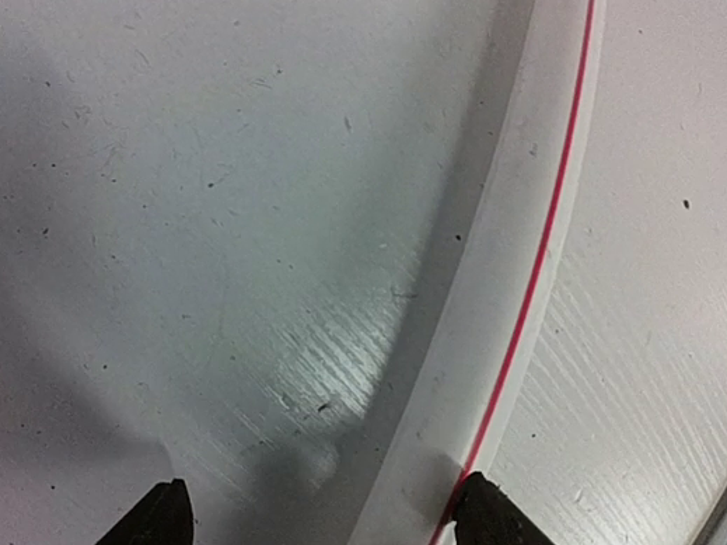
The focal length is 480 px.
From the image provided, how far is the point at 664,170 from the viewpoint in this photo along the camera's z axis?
164 millimetres

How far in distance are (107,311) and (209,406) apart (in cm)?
3.5

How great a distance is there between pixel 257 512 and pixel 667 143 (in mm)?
200

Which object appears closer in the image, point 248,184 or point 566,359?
point 248,184

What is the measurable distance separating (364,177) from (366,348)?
0.148ft

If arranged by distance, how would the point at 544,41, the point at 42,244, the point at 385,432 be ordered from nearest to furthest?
the point at 42,244, the point at 385,432, the point at 544,41

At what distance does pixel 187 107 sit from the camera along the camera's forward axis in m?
0.11

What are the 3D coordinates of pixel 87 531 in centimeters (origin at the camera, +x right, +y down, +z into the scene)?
(-7.1, 6.9, 9.7)

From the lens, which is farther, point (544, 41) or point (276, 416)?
point (544, 41)

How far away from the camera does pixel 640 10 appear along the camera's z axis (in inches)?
6.77

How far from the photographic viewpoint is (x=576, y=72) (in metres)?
0.15

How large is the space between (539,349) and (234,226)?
0.314 feet

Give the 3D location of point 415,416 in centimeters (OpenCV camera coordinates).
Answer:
(1.4, 3.9, 12.5)

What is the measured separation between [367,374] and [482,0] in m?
0.13

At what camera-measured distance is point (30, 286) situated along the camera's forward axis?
9.8 cm

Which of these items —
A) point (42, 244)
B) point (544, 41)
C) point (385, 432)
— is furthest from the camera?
point (544, 41)

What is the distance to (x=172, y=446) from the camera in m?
0.11

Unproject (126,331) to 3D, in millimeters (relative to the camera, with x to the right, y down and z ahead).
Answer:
(-57, 15, 105)

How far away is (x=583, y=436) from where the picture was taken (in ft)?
0.47

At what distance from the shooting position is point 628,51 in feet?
0.54

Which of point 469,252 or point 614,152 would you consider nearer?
point 469,252

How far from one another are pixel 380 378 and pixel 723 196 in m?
0.18

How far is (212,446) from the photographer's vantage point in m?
0.11
